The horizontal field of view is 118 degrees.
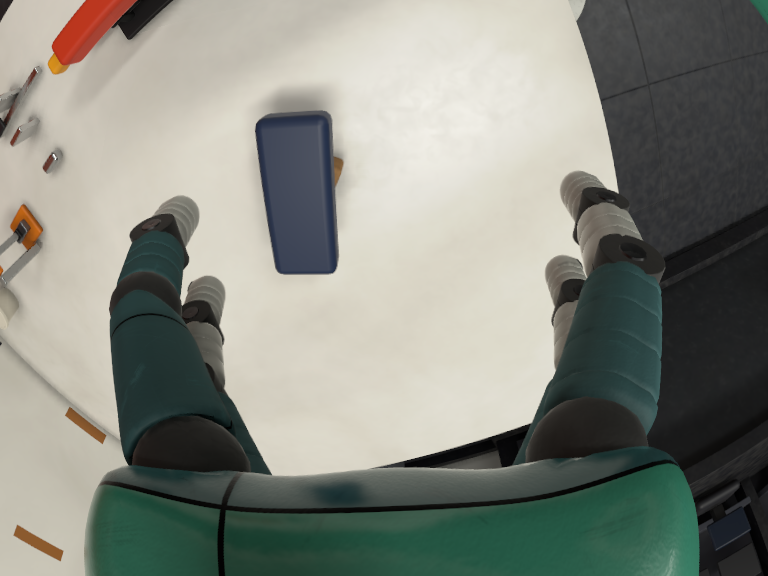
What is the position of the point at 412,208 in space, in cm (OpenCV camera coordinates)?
(4.1, -11.5, 53.3)

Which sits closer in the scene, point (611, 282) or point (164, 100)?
point (611, 282)

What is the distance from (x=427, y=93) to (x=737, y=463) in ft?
4.998

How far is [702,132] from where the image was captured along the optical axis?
112.6 cm

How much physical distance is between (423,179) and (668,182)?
1.486 m

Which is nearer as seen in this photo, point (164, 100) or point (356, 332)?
point (164, 100)

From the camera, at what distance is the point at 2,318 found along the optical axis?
1.876ft

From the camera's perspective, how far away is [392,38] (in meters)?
0.387

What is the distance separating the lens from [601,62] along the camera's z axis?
3.342 feet

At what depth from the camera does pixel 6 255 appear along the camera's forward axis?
1.793 ft

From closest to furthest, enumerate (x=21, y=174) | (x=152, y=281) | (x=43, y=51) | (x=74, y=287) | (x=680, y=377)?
(x=152, y=281), (x=43, y=51), (x=21, y=174), (x=74, y=287), (x=680, y=377)

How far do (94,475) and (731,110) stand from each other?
2.919 m

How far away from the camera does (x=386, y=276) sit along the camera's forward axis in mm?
606

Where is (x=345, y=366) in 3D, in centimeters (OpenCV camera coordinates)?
(-7.8, 15.8, 73.9)

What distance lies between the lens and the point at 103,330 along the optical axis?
2.238 ft

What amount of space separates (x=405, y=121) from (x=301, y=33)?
0.586ft

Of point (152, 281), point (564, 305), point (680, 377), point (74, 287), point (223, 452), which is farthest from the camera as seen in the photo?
point (680, 377)

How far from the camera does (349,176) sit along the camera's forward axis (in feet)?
1.645

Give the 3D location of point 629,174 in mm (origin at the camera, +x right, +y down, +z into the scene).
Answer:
(1030, -476, 1282)

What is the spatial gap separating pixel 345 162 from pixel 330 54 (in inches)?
5.90

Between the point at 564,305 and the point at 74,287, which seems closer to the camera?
the point at 564,305

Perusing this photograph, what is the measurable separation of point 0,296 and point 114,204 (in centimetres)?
52.7

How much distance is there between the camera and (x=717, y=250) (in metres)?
1.337
